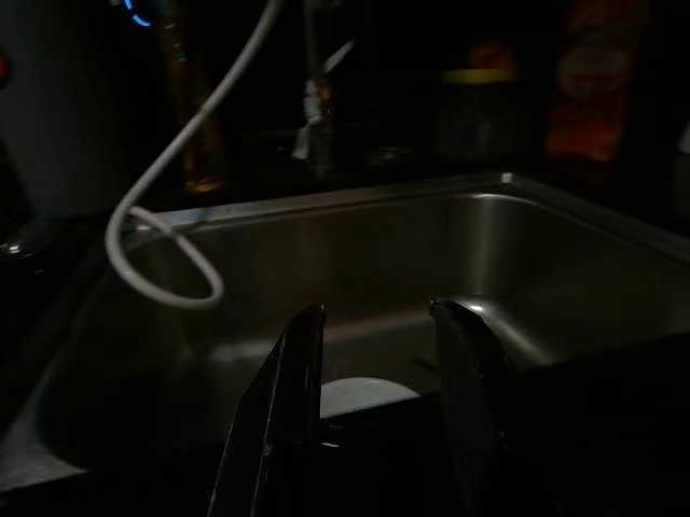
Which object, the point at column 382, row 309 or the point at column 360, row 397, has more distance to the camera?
The point at column 382, row 309
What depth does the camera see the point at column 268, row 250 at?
Around 0.539 meters
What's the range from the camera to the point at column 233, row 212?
Around 0.527 meters
